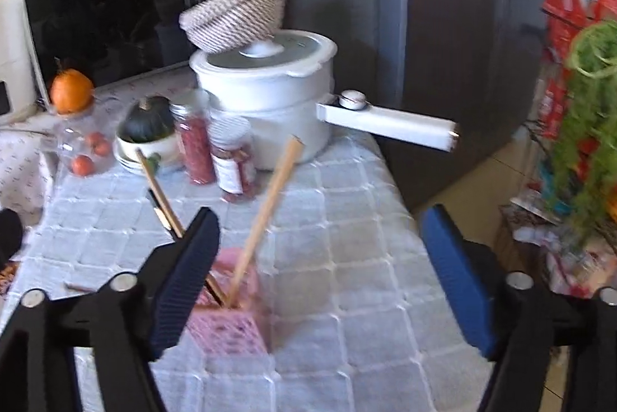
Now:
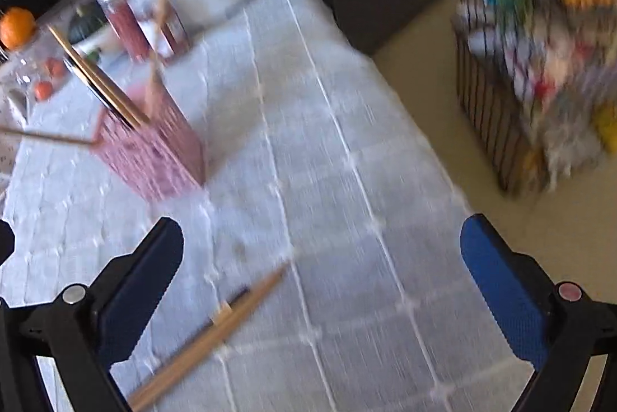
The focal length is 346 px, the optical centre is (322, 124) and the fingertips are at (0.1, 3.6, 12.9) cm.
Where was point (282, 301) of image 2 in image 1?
out of view
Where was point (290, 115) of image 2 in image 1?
[361, 298]
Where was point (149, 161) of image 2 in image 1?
[230, 333]
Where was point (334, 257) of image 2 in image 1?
out of view
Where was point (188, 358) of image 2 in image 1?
out of view
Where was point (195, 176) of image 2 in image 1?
[265, 347]
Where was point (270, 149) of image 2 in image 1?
[340, 330]
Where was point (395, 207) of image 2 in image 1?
[453, 404]
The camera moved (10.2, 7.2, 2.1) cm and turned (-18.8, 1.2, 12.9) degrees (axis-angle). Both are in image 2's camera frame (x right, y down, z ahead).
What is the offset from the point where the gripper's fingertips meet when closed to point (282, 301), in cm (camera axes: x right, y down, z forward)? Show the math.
Same point in image 1: out of view, so can't triangulate
Depth ~ 24.4 cm
Right of the camera ~ -3.1 cm
Down from the camera ~ 13.8 cm
From the fingertips = (right, down, depth) - fingertips = (-3.1, 13.8, 24.4) - (0.1, 3.6, 12.9) = (-3.2, 10.2, 11.5) cm
Between the fingers? no
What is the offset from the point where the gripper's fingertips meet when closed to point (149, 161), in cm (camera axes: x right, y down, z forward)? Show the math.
Same point in image 1: (230, 333)
Lens distortion: too large to triangulate
Depth ~ 28.6 cm
Right of the camera ~ -15.8 cm
Down from the camera ~ 3.3 cm
From the fingertips = (right, down, depth) - fingertips = (-15.8, 3.3, 28.6) - (0.1, 3.6, 12.9) = (-15.9, -0.3, 15.7) cm
Between the fingers? no
